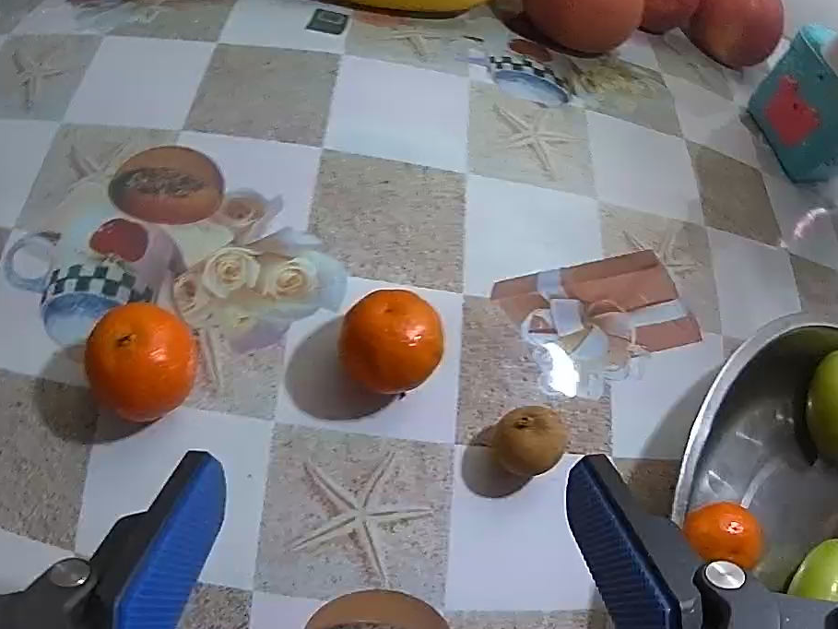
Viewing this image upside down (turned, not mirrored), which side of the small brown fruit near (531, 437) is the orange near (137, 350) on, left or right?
right

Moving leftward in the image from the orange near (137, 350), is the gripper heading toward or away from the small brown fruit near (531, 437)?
away from

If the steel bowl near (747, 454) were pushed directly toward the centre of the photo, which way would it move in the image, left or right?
left

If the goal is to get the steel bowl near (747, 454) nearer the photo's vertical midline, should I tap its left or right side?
right

